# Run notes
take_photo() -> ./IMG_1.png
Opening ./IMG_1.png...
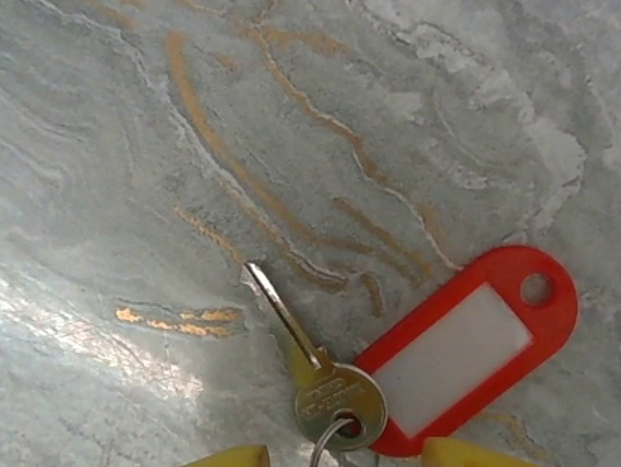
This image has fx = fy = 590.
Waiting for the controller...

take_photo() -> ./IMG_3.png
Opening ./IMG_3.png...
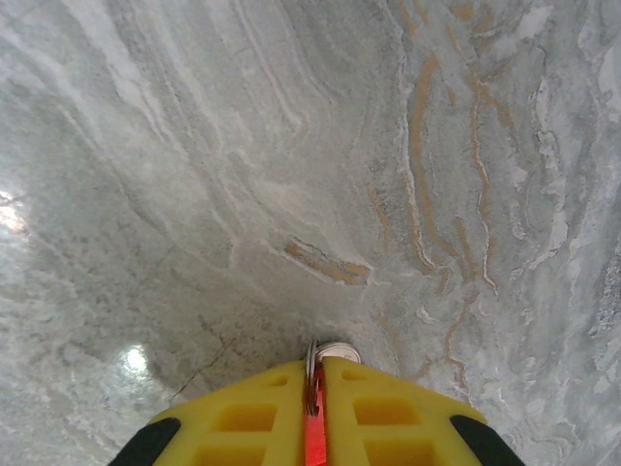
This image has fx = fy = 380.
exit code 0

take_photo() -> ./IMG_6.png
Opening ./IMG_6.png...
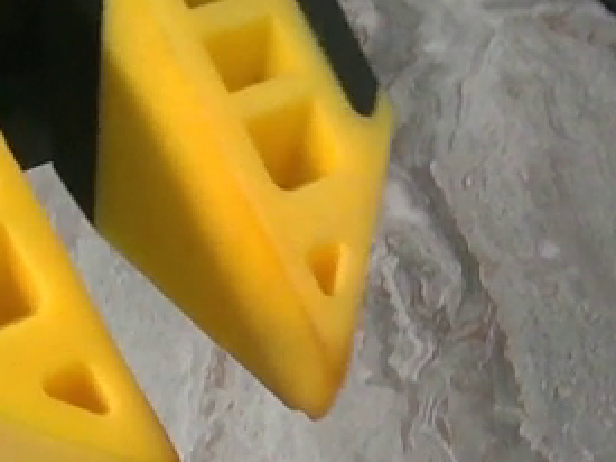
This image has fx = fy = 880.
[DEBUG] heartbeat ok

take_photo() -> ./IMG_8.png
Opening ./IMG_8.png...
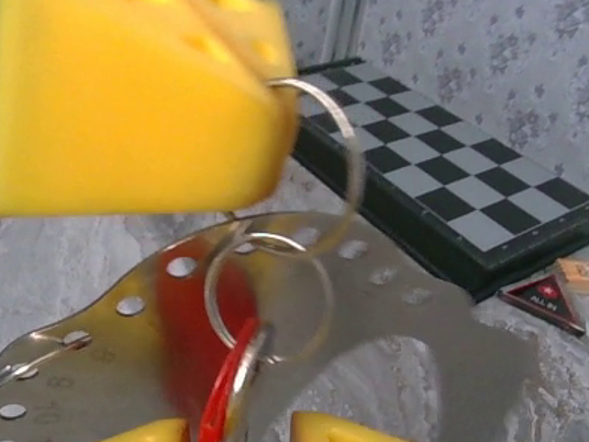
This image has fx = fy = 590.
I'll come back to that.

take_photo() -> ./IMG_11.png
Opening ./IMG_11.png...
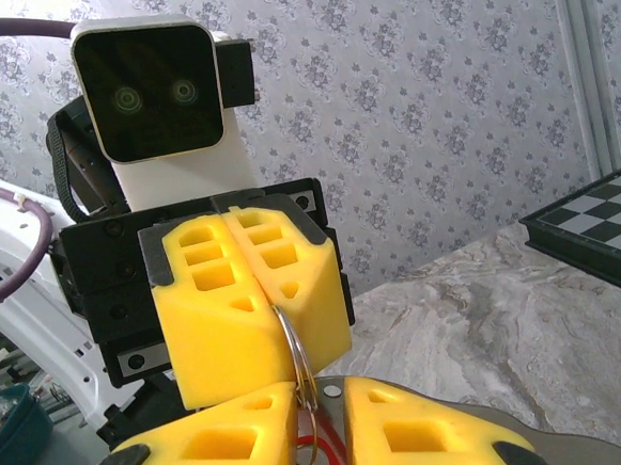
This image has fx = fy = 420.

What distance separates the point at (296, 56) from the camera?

~64.8 centimetres

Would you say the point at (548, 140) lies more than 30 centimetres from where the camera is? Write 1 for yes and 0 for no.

1

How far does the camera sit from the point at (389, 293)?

~67.5 centimetres

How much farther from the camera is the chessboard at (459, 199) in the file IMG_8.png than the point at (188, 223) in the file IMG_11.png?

41.1 centimetres

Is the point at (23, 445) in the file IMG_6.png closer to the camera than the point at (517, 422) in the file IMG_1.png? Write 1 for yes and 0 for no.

1

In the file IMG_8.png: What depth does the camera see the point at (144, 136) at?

~7.2 centimetres

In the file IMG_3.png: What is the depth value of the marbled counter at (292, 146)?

~7.6 centimetres

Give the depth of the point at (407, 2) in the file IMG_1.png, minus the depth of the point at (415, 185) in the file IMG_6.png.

-37.7 centimetres

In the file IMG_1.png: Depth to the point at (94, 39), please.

~10.3 centimetres

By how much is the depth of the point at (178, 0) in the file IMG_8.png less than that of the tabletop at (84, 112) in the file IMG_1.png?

2.6 centimetres

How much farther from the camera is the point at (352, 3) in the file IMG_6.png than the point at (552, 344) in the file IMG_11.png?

15.9 centimetres

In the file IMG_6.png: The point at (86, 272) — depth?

~46.2 centimetres

